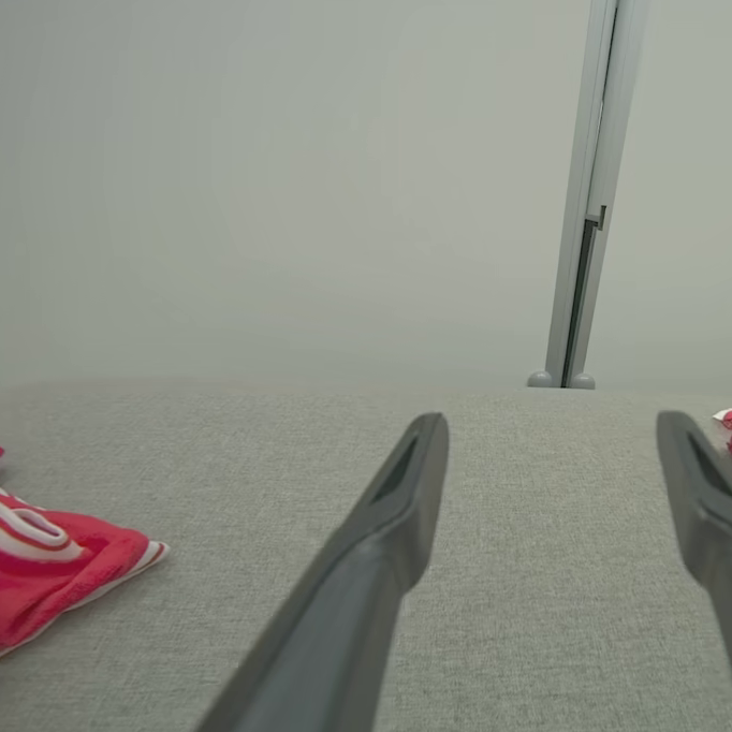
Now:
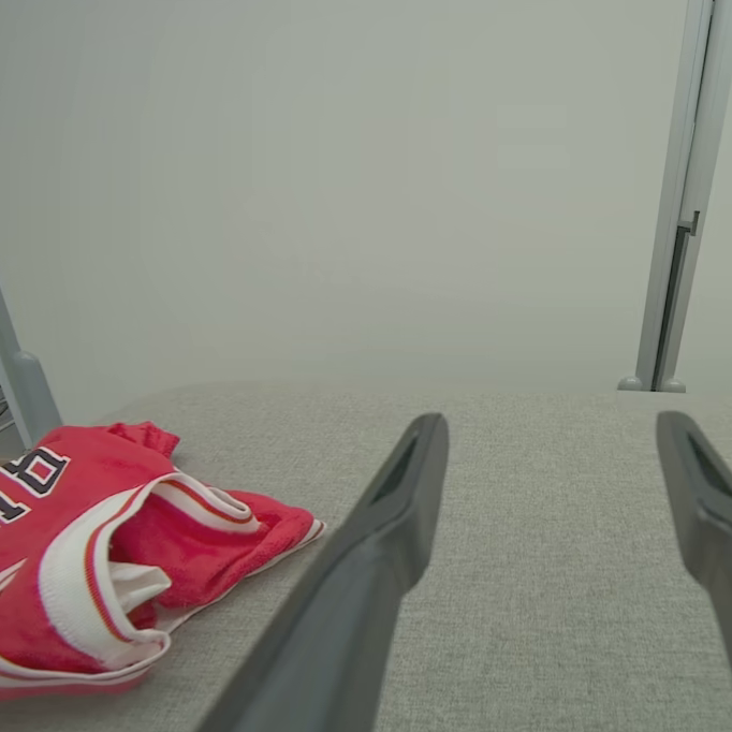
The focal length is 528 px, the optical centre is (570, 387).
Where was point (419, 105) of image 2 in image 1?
[308, 80]
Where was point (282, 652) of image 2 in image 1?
on the gripper
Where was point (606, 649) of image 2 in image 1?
[479, 670]
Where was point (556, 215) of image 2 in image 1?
[460, 204]
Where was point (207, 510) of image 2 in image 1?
[12, 536]
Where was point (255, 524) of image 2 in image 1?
[76, 550]
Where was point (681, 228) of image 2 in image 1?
[588, 221]
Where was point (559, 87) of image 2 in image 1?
[461, 71]
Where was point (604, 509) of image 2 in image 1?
[490, 515]
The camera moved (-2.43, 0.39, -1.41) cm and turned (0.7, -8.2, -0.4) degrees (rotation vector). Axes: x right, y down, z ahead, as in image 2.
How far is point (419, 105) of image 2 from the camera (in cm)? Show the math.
Same point in image 1: (308, 80)
Lens distortion: too large to triangulate
Depth ≈ 68.2 cm
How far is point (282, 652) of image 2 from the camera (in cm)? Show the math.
Same point in image 1: it moves with the camera, so can't triangulate
Depth ≈ 5.7 cm
